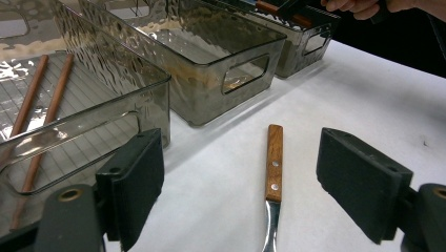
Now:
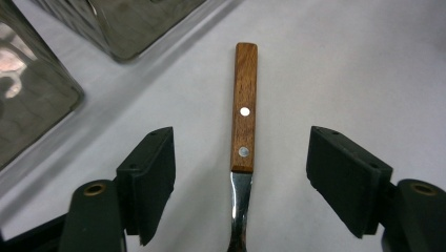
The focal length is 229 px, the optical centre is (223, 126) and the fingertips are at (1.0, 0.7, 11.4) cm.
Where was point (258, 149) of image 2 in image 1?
[284, 191]
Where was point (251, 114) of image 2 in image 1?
[279, 166]
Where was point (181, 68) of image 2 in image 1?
[231, 135]
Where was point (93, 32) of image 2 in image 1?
[183, 104]
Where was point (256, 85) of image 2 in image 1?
[282, 151]
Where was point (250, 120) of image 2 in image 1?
[279, 169]
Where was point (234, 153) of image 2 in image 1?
[267, 187]
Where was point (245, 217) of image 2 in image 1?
[275, 231]
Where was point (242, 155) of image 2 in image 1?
[273, 189]
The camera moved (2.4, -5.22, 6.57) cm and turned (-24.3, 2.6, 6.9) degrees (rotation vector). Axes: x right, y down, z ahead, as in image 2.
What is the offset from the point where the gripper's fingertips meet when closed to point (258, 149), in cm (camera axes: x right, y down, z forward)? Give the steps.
In image 1: (284, 191)
Lens distortion: small
Corrected for the turn = (284, 191) rotated by (24.3, -2.6, -6.9) degrees = (273, 85)
Shift in y = 85 − 149 = -64 px
Pixels from centre = 85 − 126 = -41 px
Depth = (focal length × move down − pixels from centre × move ahead) / shift = (229 × (-5.22) − (-41) × 6.57) / (-64) = (-1195.38 − (-269.37)) / (-64) = -926.01 / (-64) = 14.5 cm
Right of the camera = (x − centre x) × depth / focal length = (258 − 223) × 14.5 / 229 = 2.2 cm
Down from the camera = (y − centre y) × depth / focal length = (149 − 126) × 14.5 / 229 = 1.5 cm
Offset = (right, down, depth) − fingertips = (2.2, 1.5, 14.5) − (1.0, 0.7, 11.4) = (1.2, 0.8, 3.1) cm
Is that point where the fingertips would close? no
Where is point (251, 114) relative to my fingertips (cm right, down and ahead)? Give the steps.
In image 1: (279, 166)
Lens distortion: small
Corrected for the turn = (279, 166) rotated by (24.3, -2.6, -6.9) degrees = (268, 61)
Shift in y = 61 − 114 = -53 px
Pixels from centre = 61 − 126 = -65 px
Depth = (focal length × move down − pixels from centre × move ahead) / shift = (229 × (-5.22) − (-65) × 6.57) / (-53) = (-1195.38 − (-427.05)) / (-53) = -768.33 / (-53) = 14.5 cm
Right of the camera = (x − centre x) × depth / focal length = (251 − 223) × 14.5 / 229 = 1.8 cm
Down from the camera = (y − centre y) × depth / focal length = (114 − 126) × 14.5 / 229 = -0.8 cm
Offset = (right, down, depth) − fingertips = (1.8, -0.8, 14.5) − (1.0, 0.7, 11.4) = (0.8, -1.5, 3.1) cm
Is that point where the fingertips would close? no
